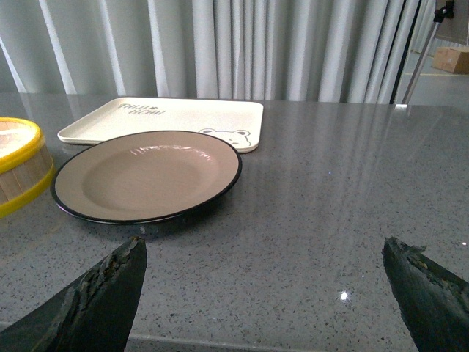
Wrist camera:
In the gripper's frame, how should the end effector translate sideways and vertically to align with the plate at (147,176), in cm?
12.6 centimeters to the left / 12.4 centimeters down
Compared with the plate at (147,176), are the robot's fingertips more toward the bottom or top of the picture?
bottom
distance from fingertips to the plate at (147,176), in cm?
32.0 centimeters
